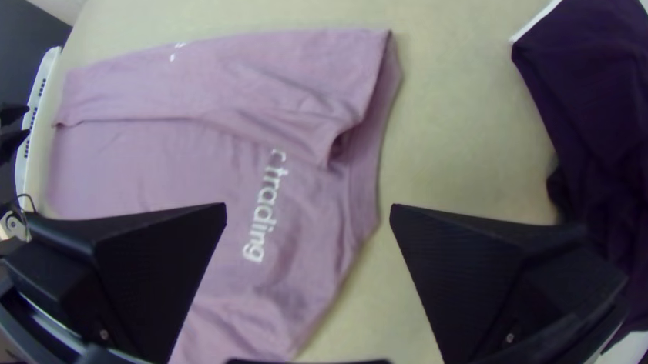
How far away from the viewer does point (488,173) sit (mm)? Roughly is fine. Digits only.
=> 166
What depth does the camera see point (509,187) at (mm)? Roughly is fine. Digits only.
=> 161
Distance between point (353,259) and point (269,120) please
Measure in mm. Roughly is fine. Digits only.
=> 127
